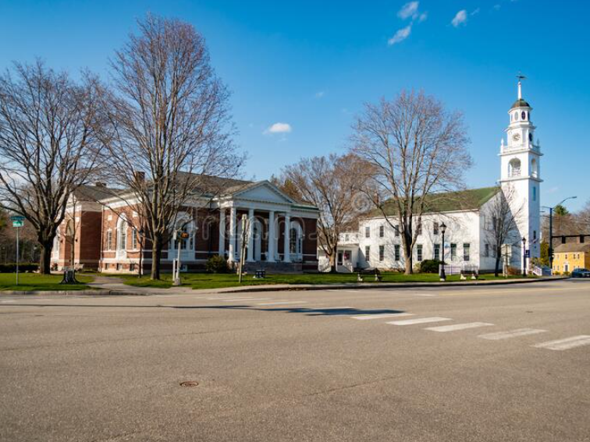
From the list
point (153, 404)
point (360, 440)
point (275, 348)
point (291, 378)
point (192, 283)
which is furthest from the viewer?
point (192, 283)

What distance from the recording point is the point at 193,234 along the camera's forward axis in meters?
43.2

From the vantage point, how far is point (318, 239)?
5994 cm

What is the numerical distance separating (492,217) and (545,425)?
56.8m

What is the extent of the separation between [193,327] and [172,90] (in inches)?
869

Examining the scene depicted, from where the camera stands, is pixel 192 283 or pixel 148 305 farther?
pixel 192 283

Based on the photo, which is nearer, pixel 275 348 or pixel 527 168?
pixel 275 348

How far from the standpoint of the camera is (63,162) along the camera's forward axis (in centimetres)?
3579

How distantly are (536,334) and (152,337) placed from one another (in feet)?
27.2

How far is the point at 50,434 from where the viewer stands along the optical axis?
14.9 feet

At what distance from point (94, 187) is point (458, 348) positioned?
157 ft

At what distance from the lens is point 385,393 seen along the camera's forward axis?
6.13 m

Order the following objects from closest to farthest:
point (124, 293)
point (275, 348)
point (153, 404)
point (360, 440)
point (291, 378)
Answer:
point (360, 440) → point (153, 404) → point (291, 378) → point (275, 348) → point (124, 293)

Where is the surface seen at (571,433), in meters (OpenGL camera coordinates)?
(2.70, -2.08, -4.93)

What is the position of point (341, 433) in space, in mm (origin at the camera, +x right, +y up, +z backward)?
(434, -1989, -4738)

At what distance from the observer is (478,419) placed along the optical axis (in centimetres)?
527

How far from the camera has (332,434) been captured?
471 centimetres

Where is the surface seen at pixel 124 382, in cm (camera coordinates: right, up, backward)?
(-209, -198, -626)

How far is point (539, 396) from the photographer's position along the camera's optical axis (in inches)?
244

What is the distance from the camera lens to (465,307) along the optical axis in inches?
666

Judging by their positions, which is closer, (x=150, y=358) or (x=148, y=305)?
(x=150, y=358)

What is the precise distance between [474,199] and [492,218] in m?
4.72

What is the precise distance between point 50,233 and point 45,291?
59.8 ft
